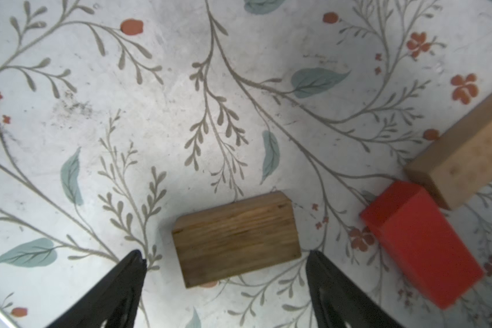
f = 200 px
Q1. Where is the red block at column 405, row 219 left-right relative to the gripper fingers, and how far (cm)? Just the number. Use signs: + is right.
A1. 8.8

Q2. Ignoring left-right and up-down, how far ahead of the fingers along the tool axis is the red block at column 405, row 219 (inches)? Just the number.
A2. 0.4

